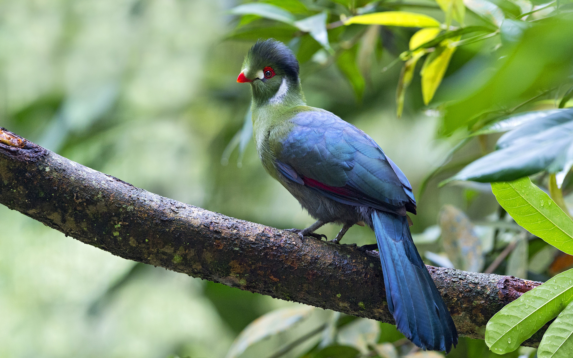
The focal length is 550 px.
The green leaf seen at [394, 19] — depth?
Roughly 64.3 centimeters from the viewpoint.

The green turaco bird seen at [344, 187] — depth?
Roughly 59.7 centimeters from the viewpoint.

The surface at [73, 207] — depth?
Roughly 48.8 centimeters from the viewpoint.

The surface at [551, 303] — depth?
Roughly 45.2 centimeters from the viewpoint.

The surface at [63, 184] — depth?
Roughly 48.5 centimeters from the viewpoint.

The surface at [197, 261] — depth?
Roughly 51.1 centimeters from the viewpoint.

